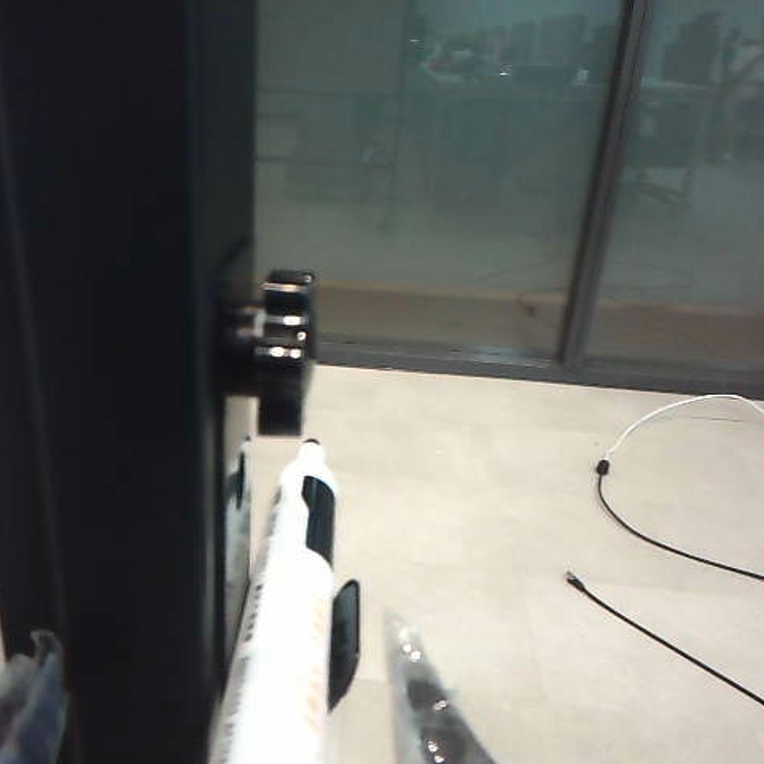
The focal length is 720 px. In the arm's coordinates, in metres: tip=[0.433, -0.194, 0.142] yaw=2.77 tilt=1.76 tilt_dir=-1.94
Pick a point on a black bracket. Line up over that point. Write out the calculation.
Black bracket: at (276, 341)
Spot straight below the gripper: (224, 661)
Gap right in the image: about 0.005 m
Gap up in the image: about 0.006 m
Image right, in the arm's axes = (cos(yaw), sin(yaw)) = (cos(2.77), sin(2.77)) = (-0.932, 0.363)
Image up, in the arm's axes = (-sin(yaw), cos(yaw)) = (-0.363, -0.932)
Move = gap right * image right + gap up * image up = 0.005 * (-0.932, 0.363) + 0.006 * (-0.363, -0.932) = (-0.007, -0.004) m
Goal = tip + move = (0.433, -0.194) + (-0.007, -0.004) = (0.426, -0.198) m
Distance to move = sqrt((-0.007)^2 + (-0.004)^2) = 0.008 m
Already lined up (within 0.02 m)? 0.008 < 0.02, so yes
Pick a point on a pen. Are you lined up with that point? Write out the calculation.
Pen: at (287, 639)
Spot straight below the gripper: (224, 661)
Gap right in the image: about 0.008 m
Gap up in the image: about 0.010 m
Image right, in the arm's axes = (cos(yaw), sin(yaw)) = (cos(2.77), sin(2.77)) = (-0.932, 0.363)
Image up, in the arm's axes = (-sin(yaw), cos(yaw)) = (-0.363, -0.932)
Move = gap right * image right + gap up * image up = 0.008 * (-0.932, 0.363) + 0.010 * (-0.363, -0.932) = (-0.011, -0.006) m
Goal = tip + move = (0.433, -0.194) + (-0.011, -0.006) = (0.422, -0.200) m
Distance to move = sqrt((-0.011)^2 + (-0.006)^2) = 0.013 m
Lined up (within 0.02 m)? 0.013 < 0.02, so yes
